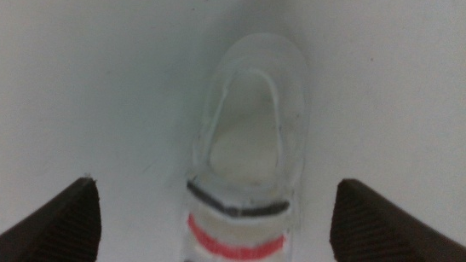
Left or right: which way must the jaws travel to line up with the shoe at [249, 151]?
Right
Along the line the hand is pointing, how far ahead of the fingertips does the shoe at [249, 151] lie, in cm?
6.2cm
